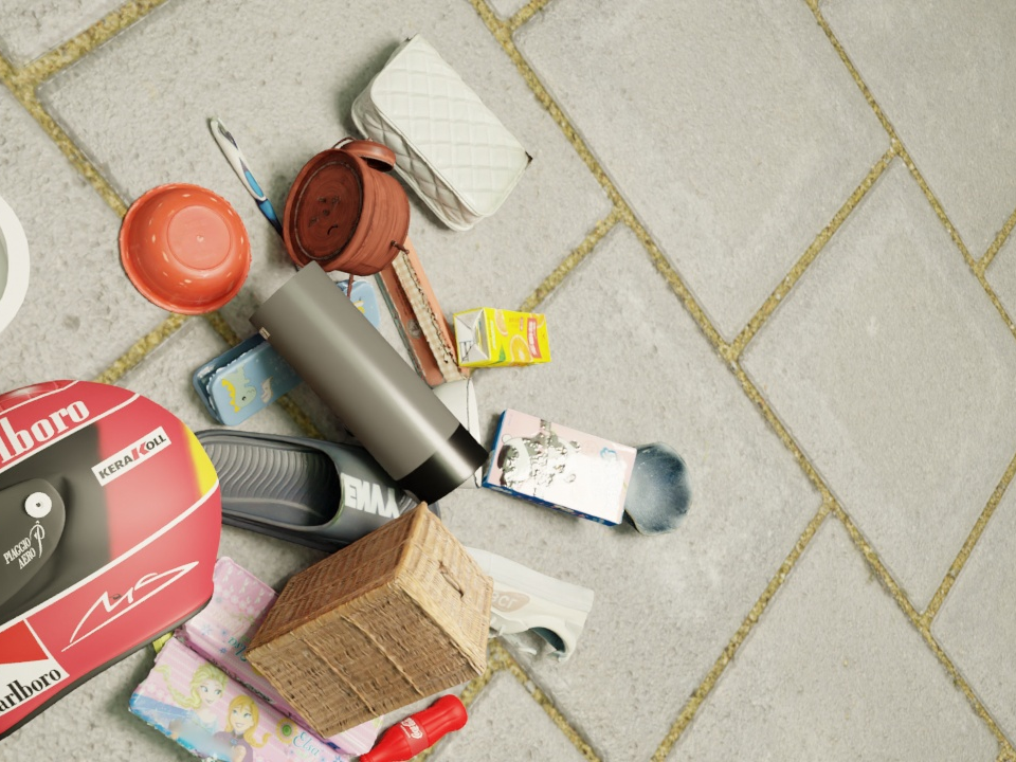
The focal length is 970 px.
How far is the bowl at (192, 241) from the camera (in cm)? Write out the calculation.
Opposite edges: (118, 248), (250, 248)
True span across the line of sight ≈ 12.6 cm
Span in pixels = 250 − 118 = 132 px
Depth = focal length × true span / span in pixels = 970 × 12.6 / 132 = 92.6 cm
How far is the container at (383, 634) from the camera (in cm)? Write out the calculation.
Opposite edges: (268, 683), (478, 564)
True span across the line of sight ≈ 21.1 cm
Span in pixels = √((478 − 268)² + (683 − 564)²) = 241 px
Depth = focal length × true span / span in pixels = 970 × 21.1 / 241 = 84.9 cm
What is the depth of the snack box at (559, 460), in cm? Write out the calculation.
Opposite edges: (492, 447), (628, 489)
True span across the line of sight ≈ 15.5 cm
Span in pixels = √((628 − 492)² + (489 − 447)²) = 142 px
Depth = focal length × true span / span in pixels = 970 × 15.5 / 142 = 105.9 cm
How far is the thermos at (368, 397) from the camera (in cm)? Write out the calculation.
Opposite edges: (279, 287), (459, 486)
True span across the line of sight ≈ 24.9 cm
Span in pixels = √((459 − 279)² + (486 − 287)²) = 268 px
Depth = focal length × true span / span in pixels = 970 × 24.9 / 268 = 90.1 cm
